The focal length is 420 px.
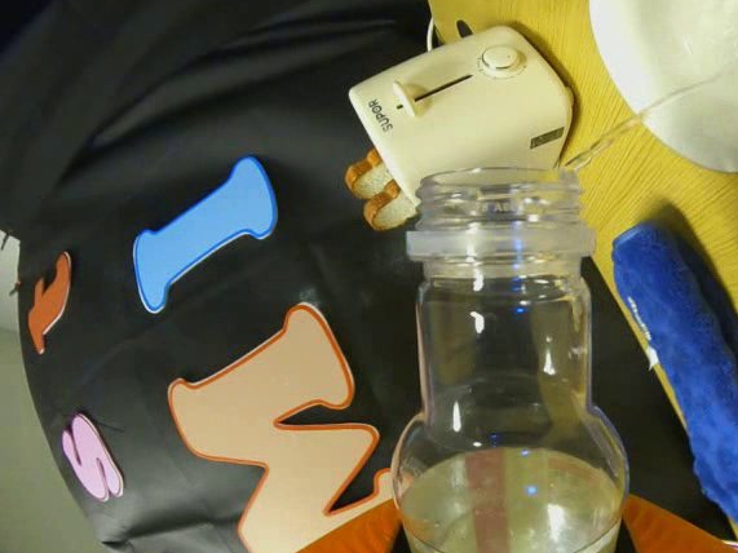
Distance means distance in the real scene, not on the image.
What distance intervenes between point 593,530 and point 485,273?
0.068 meters

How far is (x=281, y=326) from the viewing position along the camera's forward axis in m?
0.542

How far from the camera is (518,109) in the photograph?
25.8cm

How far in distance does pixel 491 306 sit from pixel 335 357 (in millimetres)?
451

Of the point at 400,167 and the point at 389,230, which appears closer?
the point at 400,167

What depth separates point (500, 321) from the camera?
71 millimetres

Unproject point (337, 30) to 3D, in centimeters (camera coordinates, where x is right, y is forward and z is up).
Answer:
(-9.4, 57.3, 45.1)

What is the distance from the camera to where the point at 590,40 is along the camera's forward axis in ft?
0.647

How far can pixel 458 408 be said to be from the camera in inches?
3.03

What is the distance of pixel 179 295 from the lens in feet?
2.016

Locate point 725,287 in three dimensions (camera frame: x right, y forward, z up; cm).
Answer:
(21.0, 18.0, -0.2)

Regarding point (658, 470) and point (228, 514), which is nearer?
point (658, 470)

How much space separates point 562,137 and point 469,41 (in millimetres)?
119

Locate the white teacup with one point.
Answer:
[701, 54]

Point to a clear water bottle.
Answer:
[504, 416]

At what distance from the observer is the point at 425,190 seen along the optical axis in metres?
0.079

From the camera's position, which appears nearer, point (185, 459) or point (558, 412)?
point (558, 412)

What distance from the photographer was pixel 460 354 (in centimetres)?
7.6

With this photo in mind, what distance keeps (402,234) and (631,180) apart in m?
0.318

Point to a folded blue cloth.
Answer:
[711,390]
